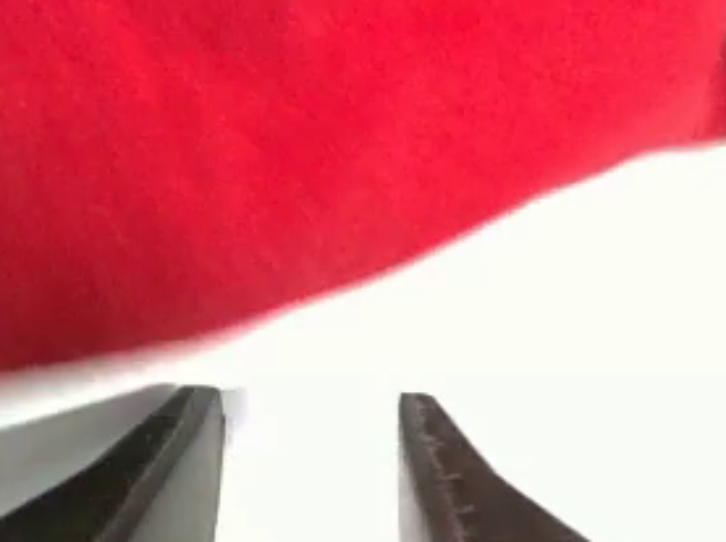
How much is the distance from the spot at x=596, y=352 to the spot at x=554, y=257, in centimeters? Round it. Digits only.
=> 5
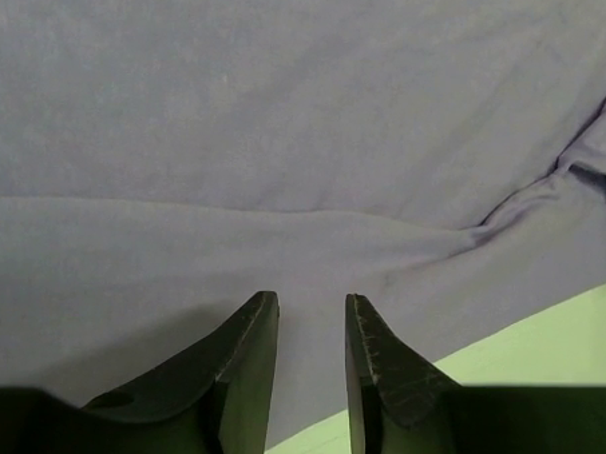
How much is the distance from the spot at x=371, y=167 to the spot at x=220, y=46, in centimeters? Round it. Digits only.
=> 8
